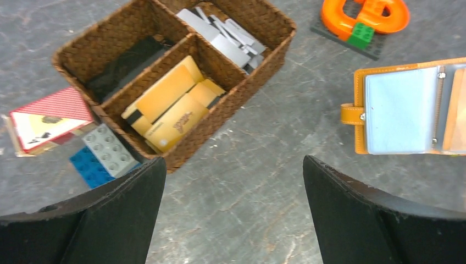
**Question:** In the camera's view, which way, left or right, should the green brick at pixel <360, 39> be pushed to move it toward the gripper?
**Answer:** Left.

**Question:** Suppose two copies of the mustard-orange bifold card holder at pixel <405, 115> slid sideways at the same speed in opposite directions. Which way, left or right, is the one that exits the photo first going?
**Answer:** Right.

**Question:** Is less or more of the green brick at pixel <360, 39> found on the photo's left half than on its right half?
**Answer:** Less.

